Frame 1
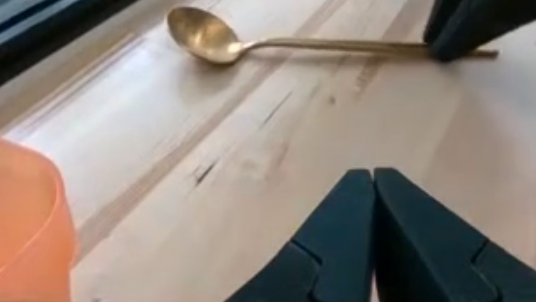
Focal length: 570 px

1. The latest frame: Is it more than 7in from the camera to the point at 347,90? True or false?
true
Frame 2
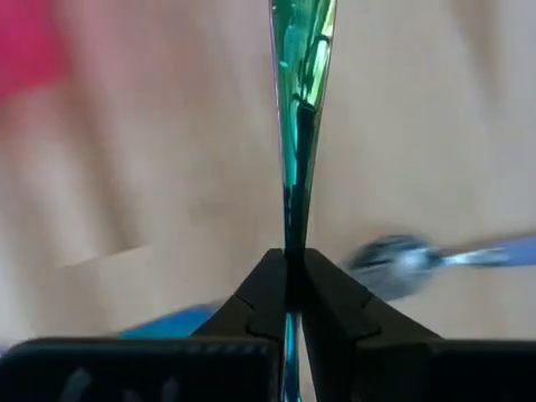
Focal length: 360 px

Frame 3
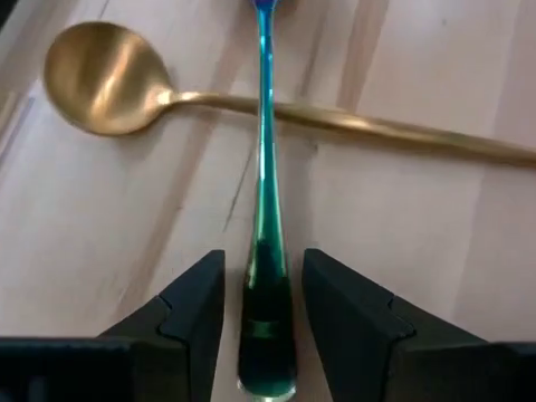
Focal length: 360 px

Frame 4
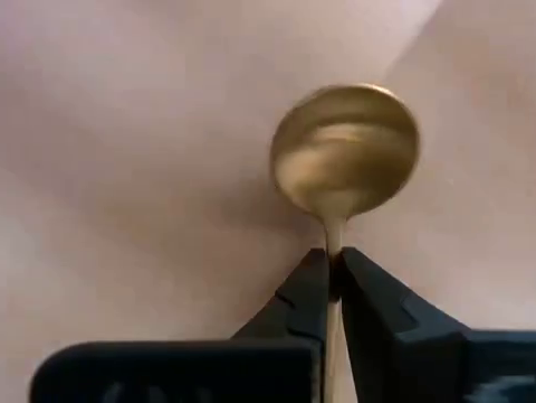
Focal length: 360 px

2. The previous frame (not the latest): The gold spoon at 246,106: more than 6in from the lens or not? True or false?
false
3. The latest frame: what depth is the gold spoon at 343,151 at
Looks like 3.8in.
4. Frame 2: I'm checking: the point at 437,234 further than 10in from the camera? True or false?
false
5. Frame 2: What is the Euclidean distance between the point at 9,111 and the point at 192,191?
It comes to 4.5in.
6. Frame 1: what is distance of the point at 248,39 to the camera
It's about 12.0in away.
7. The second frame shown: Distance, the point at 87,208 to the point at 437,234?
About 7.5in.
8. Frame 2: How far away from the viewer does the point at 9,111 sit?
Close to 7.9in.
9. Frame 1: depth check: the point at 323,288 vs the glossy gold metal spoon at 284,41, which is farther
Farther: the glossy gold metal spoon at 284,41
